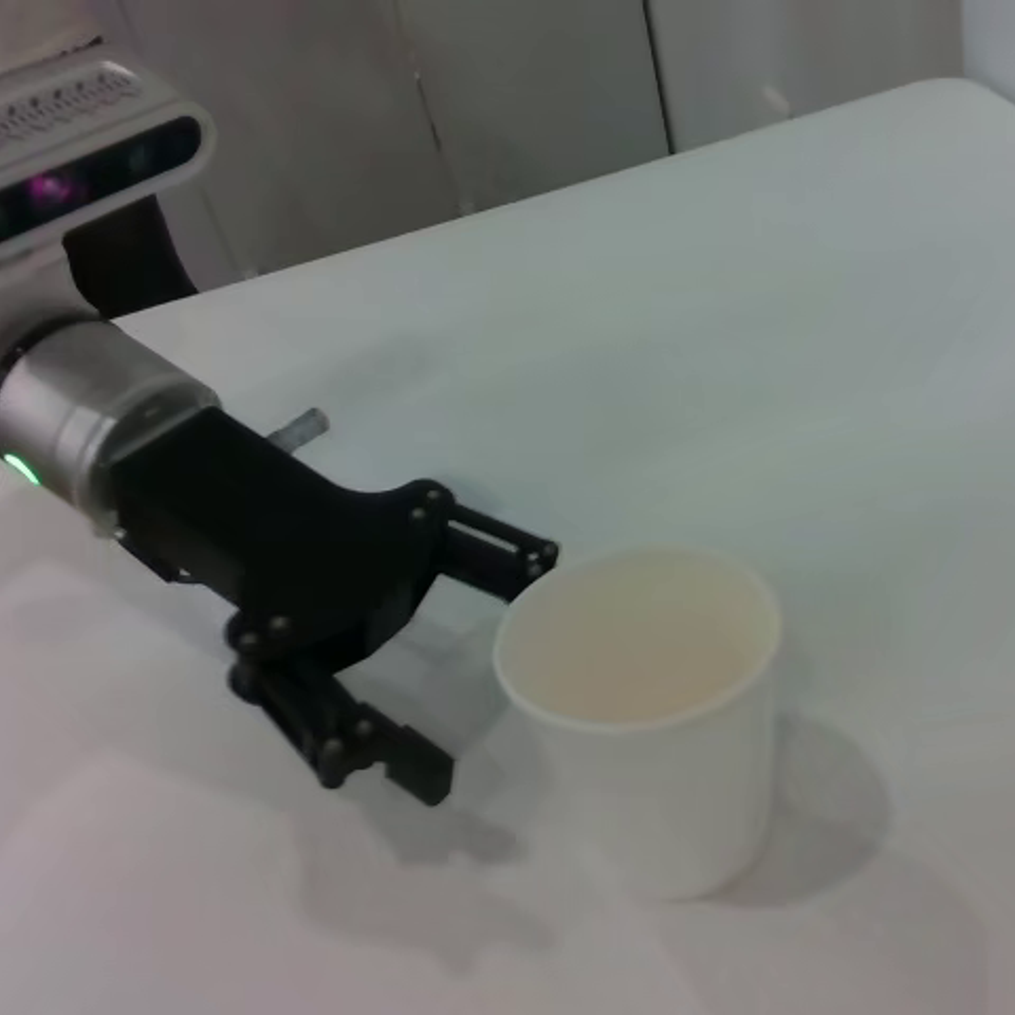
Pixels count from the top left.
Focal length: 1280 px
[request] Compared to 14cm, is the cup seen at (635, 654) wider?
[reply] No
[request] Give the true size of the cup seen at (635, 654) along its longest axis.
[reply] 10.0cm
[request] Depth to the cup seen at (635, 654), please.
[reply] 37.7cm
